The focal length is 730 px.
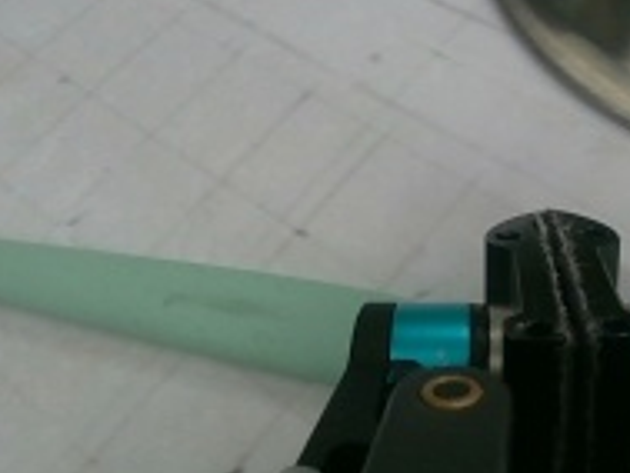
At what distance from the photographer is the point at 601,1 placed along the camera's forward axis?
0.132 meters

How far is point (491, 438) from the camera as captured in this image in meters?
0.058

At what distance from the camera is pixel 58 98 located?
16.1cm

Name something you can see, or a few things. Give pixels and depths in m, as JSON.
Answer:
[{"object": "green handle", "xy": [131, 291], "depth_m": 0.133}]

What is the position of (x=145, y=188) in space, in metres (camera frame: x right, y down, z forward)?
(-0.030, -0.009, 0.143)

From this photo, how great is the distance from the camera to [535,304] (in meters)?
0.074

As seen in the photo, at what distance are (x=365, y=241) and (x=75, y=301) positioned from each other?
0.051 m

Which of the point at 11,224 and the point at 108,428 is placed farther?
the point at 11,224

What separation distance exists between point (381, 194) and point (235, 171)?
0.029 metres

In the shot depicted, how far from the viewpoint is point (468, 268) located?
4.62 inches

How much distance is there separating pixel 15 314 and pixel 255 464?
2.07 inches

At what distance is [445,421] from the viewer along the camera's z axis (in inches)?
2.40

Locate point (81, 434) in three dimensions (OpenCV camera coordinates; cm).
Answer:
(-3.5, 3.1, 12.2)

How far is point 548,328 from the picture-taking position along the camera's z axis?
0.071 metres

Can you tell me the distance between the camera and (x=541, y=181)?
0.122 m

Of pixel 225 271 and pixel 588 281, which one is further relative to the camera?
pixel 225 271

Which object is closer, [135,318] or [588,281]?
[588,281]
